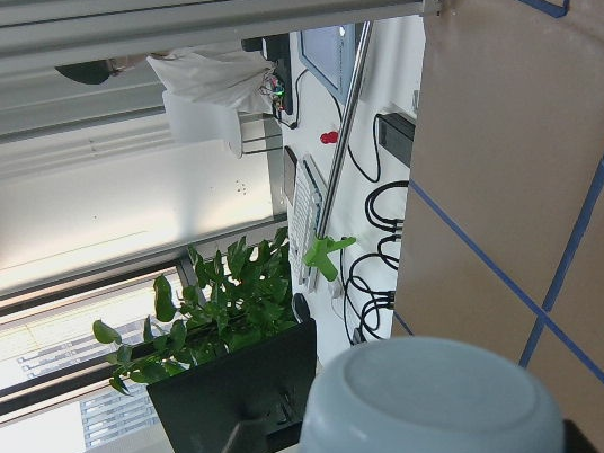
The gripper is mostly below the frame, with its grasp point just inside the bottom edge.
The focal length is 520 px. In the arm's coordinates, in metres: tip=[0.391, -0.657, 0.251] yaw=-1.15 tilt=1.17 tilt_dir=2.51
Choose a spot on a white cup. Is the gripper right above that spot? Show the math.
White cup: at (424, 427)
Going straight down, the gripper lands at: (401, 438)
Gap right in the picture ≈ 0.013 m
Gap up in the picture ≈ 0.020 m
Picture right, in the arm's axes = (cos(yaw), sin(yaw)) = (cos(-1.15), sin(-1.15)) = (0.408, -0.913)
Picture up, in the arm's axes = (-sin(yaw), cos(yaw)) = (0.913, 0.408)
Move = gap right · picture right + gap up · picture up = 0.013 · (0.408, -0.913) + 0.020 · (0.913, 0.408) = (0.024, -0.004) m
Target = tip + move = (0.391, -0.657) + (0.024, -0.004) = (0.415, -0.661) m
Length of the move = √(0.024² + (-0.004)²) = 0.024 m
Lined up (within 0.02 m)? 0.024 ≥ 0.02, so no
